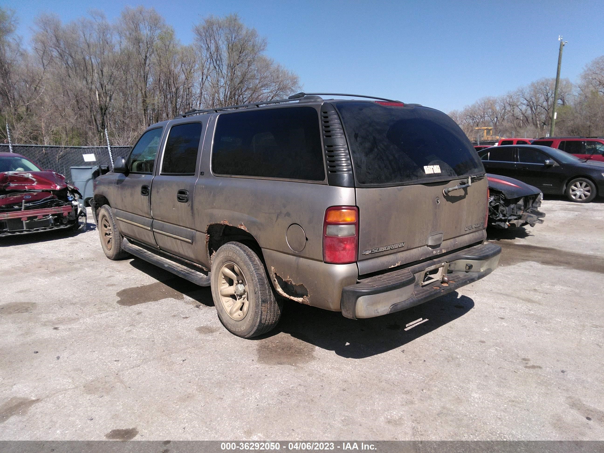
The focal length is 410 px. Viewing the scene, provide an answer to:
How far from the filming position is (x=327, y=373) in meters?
3.23

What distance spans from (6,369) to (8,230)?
5228mm

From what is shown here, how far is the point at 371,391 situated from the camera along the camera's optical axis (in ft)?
9.71

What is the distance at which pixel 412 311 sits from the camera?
14.5 feet

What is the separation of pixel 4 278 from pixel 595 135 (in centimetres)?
4444

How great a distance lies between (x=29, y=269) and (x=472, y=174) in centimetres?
638

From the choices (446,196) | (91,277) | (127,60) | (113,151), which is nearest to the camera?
(446,196)

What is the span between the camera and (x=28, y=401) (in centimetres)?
293

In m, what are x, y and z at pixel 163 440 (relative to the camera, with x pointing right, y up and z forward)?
(-0.84, -1.30, 2.51)

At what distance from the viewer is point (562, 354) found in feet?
11.3

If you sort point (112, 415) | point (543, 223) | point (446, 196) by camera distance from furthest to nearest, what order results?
point (543, 223) > point (446, 196) > point (112, 415)

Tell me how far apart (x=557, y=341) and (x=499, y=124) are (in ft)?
224

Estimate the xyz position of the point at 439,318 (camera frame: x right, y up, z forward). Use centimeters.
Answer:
(141, -95, 421)

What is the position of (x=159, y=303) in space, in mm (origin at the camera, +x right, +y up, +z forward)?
(-1656, -897, 4754)

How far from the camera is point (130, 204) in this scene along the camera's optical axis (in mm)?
5504

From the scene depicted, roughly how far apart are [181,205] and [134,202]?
1.34m

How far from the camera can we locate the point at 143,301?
4.85 metres

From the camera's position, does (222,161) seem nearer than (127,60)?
Yes

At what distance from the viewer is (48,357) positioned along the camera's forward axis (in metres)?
3.54

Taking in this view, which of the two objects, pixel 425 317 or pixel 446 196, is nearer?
pixel 446 196

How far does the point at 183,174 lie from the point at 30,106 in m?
24.7

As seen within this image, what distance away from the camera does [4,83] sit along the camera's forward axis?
23.2m

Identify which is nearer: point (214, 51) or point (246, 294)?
point (246, 294)
